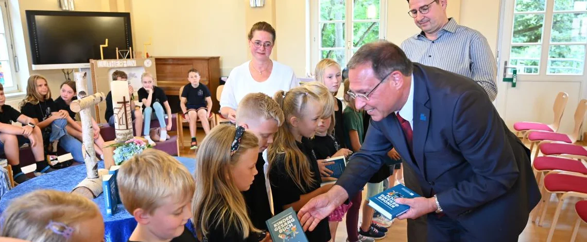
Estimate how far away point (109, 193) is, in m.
1.891
